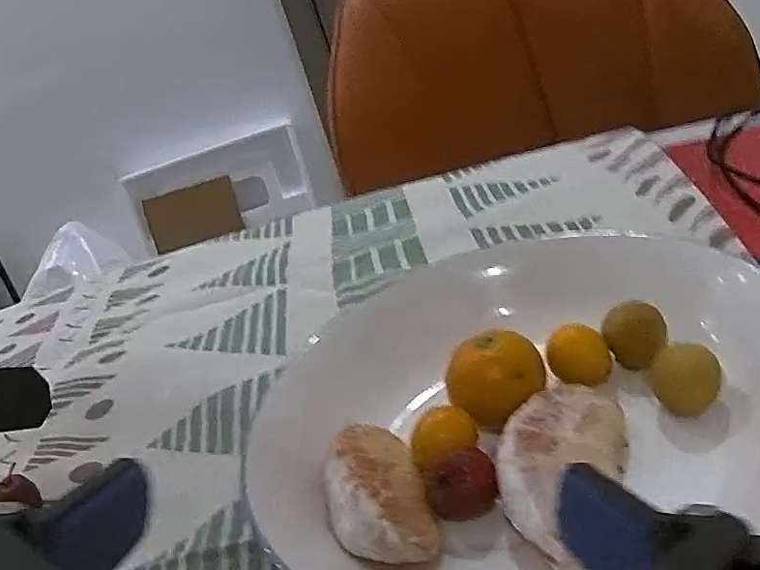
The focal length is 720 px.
Pick the object that is smaller in real life, the small orange at <498, 367> or the red fruit at <460, 485>.
[a] the small orange [b] the red fruit
Answer: [b] the red fruit
Considering only the vertical axis of the image, is the white plate at <755, 454> down or up from the small orange at <498, 367>?
[a] down [b] up
Answer: [a] down
To reach the red fruit at <460, 485>, which vertical direction in the picture must the small orange at <498, 367> travel?
[a] down [b] up
Answer: [a] down
Which horizontal direction in the frame leads the red fruit at <460, 485> to the white plate at <755, 454>?
[a] left [b] right
Answer: [b] right
Keeping the small orange at <498, 367> where it is, which way must the white plate at <755, 454> be moved to reach it, right or left?
[a] left [b] right
Answer: [a] left
